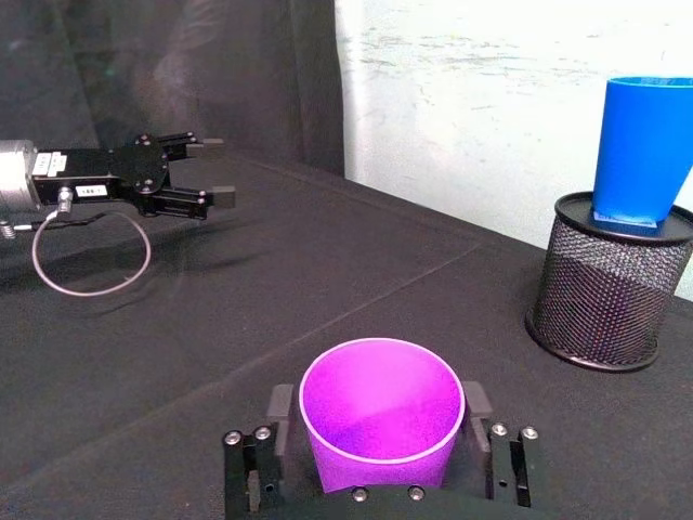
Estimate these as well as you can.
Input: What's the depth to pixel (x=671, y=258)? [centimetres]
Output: 24.5
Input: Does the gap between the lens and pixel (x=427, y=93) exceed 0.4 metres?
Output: yep
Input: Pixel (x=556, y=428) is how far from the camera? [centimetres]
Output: 24.5
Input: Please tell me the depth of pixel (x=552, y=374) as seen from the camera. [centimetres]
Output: 28.4
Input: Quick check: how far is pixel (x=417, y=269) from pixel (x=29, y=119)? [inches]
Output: 24.8
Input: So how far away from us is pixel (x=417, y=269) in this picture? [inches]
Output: 16.4
